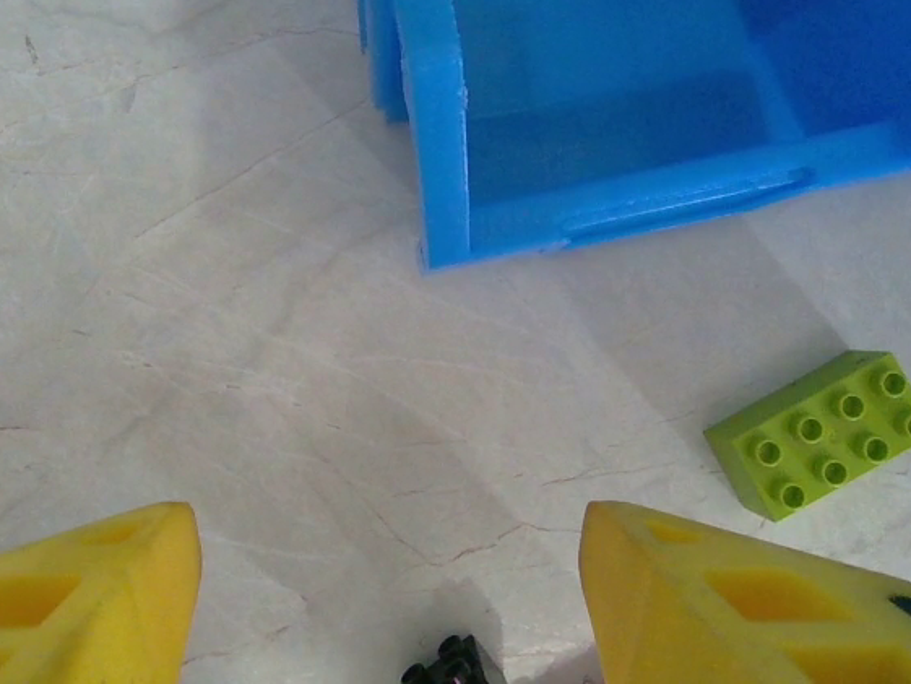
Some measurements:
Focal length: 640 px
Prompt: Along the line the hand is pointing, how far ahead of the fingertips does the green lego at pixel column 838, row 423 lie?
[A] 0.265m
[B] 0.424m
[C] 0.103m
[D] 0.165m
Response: C

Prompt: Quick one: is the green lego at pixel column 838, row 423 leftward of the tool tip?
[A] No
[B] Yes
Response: A

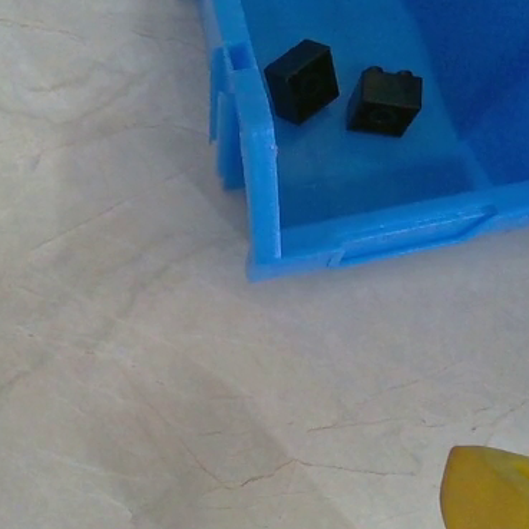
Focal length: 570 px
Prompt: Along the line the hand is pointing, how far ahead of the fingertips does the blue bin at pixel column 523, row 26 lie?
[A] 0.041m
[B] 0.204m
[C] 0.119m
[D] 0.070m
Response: B

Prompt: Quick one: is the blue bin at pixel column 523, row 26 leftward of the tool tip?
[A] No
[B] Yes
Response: A

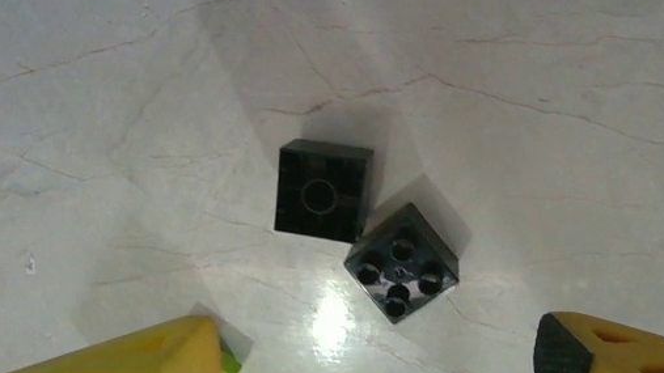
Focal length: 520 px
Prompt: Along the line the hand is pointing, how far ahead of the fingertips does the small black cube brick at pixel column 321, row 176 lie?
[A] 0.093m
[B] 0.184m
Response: A

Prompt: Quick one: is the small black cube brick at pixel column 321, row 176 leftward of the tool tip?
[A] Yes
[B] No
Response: A

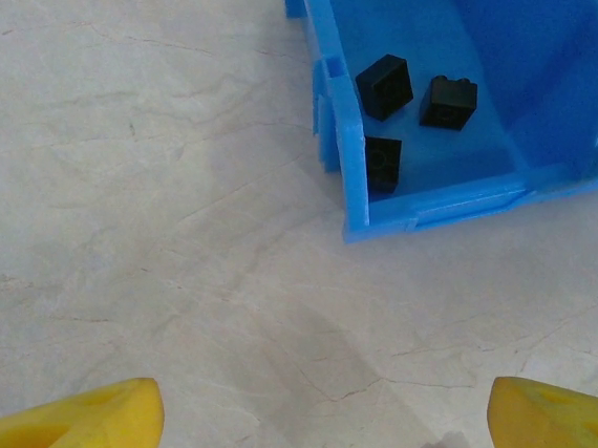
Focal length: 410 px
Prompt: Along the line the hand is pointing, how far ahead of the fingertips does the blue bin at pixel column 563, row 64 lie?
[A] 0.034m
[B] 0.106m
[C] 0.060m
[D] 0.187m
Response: D

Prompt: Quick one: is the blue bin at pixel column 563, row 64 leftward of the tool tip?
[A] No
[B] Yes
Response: A

